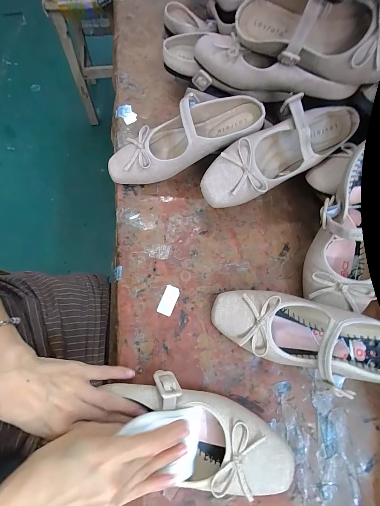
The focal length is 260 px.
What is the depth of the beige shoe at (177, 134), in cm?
38.3
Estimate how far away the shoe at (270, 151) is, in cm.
35.2
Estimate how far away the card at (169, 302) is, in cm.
36.0
